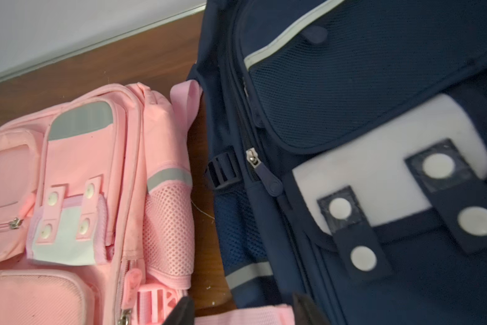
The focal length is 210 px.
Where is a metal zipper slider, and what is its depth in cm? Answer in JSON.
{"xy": [269, 180], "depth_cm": 18.5}
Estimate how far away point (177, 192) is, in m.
0.19
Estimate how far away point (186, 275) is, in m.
0.18
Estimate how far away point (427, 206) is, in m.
0.14
